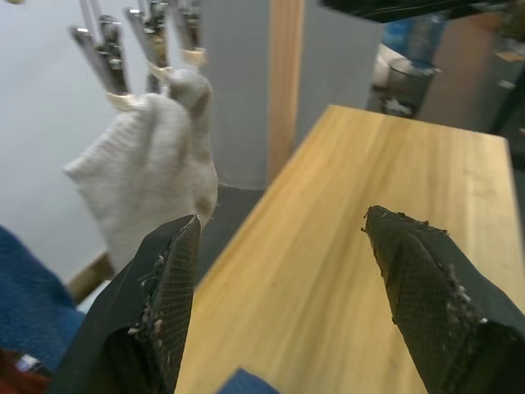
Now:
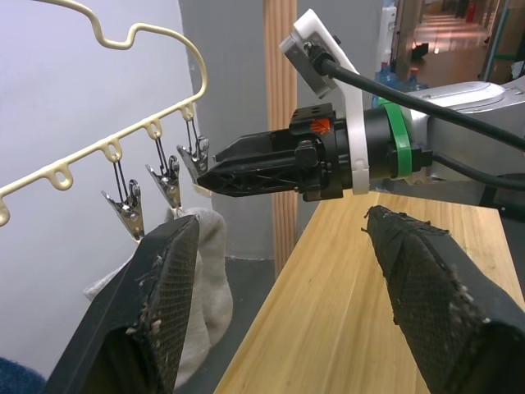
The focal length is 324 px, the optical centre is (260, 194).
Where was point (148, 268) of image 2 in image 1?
on the gripper
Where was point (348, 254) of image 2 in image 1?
[344, 171]
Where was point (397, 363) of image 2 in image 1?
hidden
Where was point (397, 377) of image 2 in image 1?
[382, 285]
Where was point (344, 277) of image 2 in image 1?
[338, 193]
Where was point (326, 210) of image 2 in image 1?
[325, 128]
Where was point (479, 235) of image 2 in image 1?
[482, 162]
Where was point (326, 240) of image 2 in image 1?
[323, 157]
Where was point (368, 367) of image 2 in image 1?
[354, 274]
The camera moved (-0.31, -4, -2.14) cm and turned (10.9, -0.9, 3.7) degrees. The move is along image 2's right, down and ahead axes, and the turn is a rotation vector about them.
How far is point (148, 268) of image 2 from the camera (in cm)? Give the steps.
Same point in image 1: it moves with the camera, so can't triangulate
Depth ≈ 6.8 cm
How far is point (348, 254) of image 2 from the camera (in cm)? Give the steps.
Same point in image 1: (344, 171)
Lens distortion: small
Without the rotation = (344, 171) rotated by (-10.9, 0.9, -3.7) degrees = (350, 227)
Disparity in y = 227 − 254 = -27 px
Pixels from centre = 227 − 194 = 33 px
Depth = (focal length × move down − pixels from centre × move ahead) ÷ disparity = (324 × (-4) − 33 × (-2.14)) ÷ (-27) = (-1296 − (-70.62)) ÷ (-27) = -1225.38 ÷ (-27) = 45.4 cm
